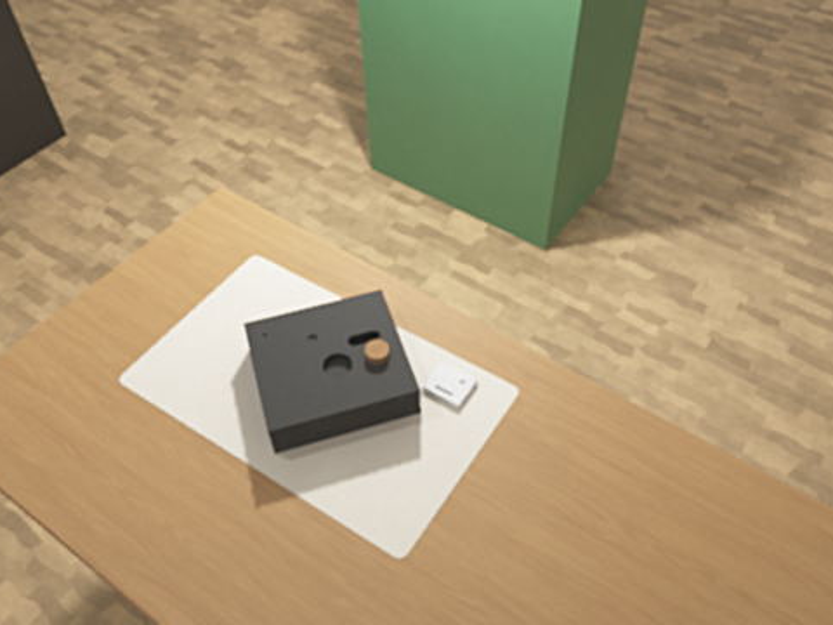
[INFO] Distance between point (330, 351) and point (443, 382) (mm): 169
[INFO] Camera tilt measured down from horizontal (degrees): 50
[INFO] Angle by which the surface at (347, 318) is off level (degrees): 0
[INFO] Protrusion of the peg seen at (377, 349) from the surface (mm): 14
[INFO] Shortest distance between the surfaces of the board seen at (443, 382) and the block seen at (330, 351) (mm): 13
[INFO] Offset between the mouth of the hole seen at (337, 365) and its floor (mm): 12
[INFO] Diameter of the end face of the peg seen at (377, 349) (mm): 34
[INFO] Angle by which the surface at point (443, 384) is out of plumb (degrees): 87
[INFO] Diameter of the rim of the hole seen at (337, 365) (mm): 42
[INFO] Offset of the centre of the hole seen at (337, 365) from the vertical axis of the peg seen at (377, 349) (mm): 58
